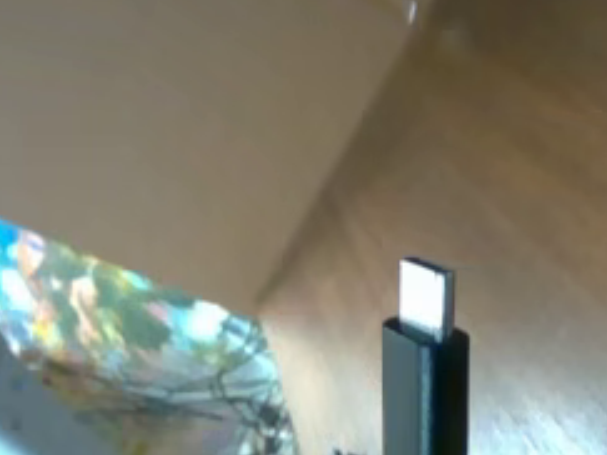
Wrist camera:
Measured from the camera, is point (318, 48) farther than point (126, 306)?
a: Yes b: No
b: No
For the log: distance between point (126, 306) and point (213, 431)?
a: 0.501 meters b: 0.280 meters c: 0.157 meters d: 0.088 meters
a: 0.501 meters
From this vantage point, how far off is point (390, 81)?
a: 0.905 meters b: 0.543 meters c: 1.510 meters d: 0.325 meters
a: 0.905 meters
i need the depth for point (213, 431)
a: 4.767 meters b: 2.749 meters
b: 2.749 meters
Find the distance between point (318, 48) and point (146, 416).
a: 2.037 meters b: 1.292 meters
a: 2.037 meters
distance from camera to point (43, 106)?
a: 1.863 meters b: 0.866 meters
b: 0.866 meters
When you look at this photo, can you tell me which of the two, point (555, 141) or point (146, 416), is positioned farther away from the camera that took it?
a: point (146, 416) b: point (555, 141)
a: point (146, 416)
